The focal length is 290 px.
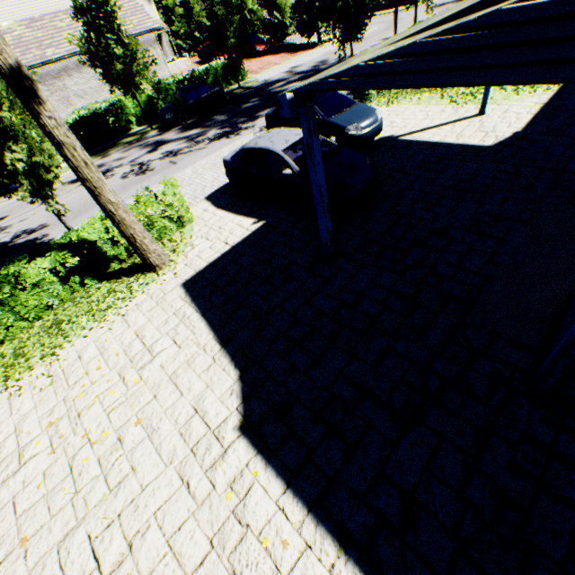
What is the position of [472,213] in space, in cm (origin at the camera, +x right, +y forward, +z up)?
(420, 654, 169)

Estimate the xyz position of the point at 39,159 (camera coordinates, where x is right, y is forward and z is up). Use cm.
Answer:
(-700, 812, 362)

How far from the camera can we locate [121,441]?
4617 millimetres

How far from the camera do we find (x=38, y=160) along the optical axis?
812 cm

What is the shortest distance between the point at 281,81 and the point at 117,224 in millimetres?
21013

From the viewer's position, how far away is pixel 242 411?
4.51 metres

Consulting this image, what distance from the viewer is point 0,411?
561cm

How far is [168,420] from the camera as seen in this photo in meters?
4.68

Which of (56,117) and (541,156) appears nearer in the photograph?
(56,117)

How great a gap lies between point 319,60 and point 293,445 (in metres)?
29.7

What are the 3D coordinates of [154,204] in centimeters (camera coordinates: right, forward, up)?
(-386, 838, 242)

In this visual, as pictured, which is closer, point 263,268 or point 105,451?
point 105,451

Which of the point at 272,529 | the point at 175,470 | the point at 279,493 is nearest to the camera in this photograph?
the point at 272,529

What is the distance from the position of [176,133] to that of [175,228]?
41.1 feet

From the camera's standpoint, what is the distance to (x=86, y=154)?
6.03 m

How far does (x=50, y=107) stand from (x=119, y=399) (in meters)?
5.64

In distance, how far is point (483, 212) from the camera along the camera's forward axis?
6477mm

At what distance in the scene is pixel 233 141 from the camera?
1417 cm

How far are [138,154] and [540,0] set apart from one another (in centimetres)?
1850

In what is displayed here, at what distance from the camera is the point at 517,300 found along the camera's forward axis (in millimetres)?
4770

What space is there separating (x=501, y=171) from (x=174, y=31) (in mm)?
57179

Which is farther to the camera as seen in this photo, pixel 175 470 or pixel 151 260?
pixel 151 260

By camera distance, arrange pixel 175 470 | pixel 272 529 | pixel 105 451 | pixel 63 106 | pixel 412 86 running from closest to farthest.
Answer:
pixel 412 86, pixel 272 529, pixel 175 470, pixel 105 451, pixel 63 106
